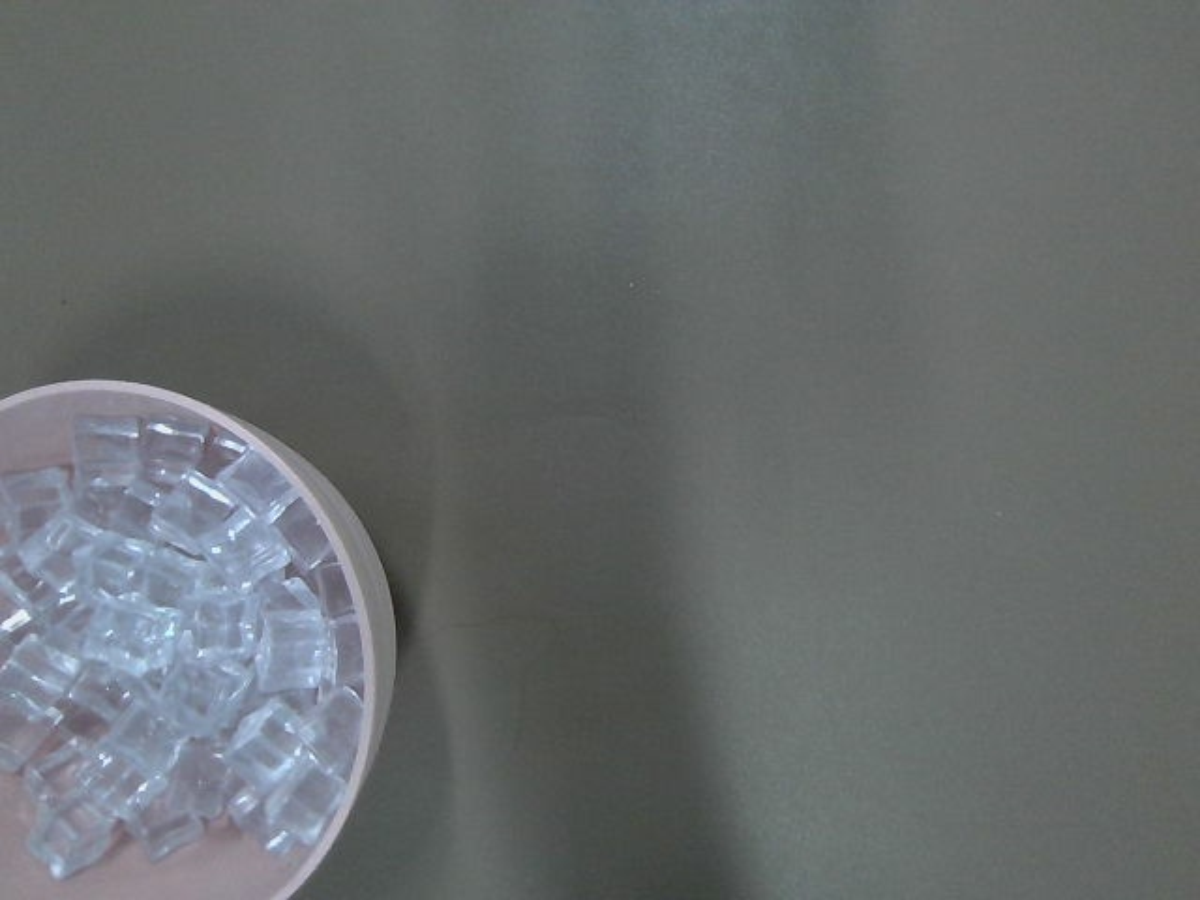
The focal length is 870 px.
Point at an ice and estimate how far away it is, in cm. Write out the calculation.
Pixel: (72, 833)
Opposite edges: (43, 805), (95, 861)
Size in the image = sqrt((95 - 43)^2 + (861 - 805)^2) = 76 px
Physical size ≈ 3.0 cm
Depth = focal length * physical size / size in the image = 870 * 3.0 / 76 = 34.3 cm
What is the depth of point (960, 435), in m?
0.35
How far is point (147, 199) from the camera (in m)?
0.40
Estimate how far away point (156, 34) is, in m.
0.39
